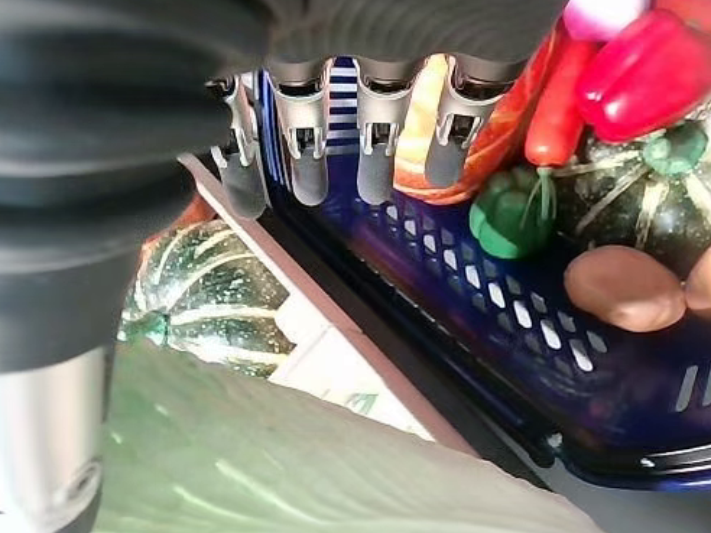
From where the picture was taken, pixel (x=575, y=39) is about 40 cm away.
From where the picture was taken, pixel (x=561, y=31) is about 40 cm away.
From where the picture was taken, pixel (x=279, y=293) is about 38 cm away.
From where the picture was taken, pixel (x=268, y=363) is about 36 cm away.
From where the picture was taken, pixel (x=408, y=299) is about 40 cm away.
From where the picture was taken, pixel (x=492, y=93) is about 14 cm away.
